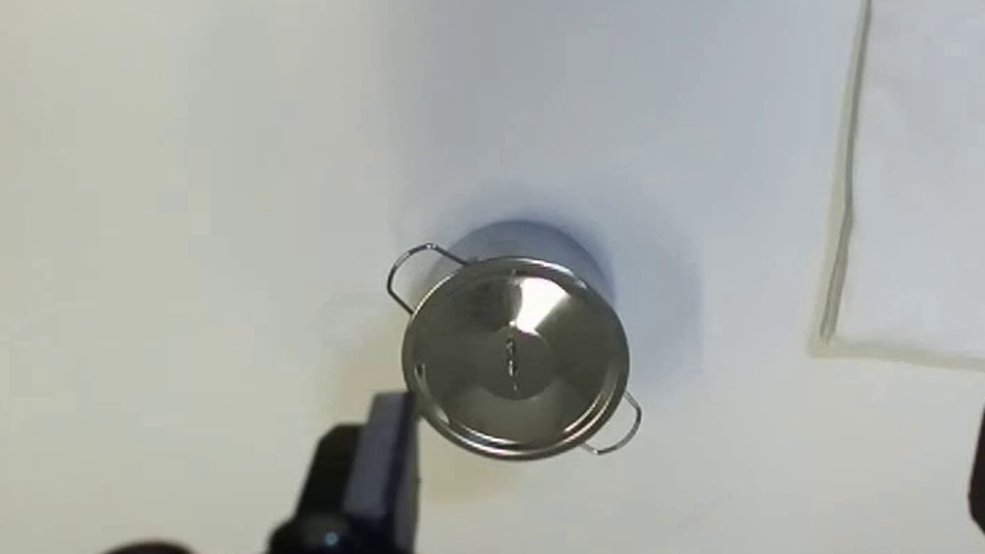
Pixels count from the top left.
Question: Find the true width of the lid. A rough figure will do.
Answer: Approx. 10 cm.

Question: Give me the depth of the lid. A rough figure will do.
Answer: Approx. 45 cm.

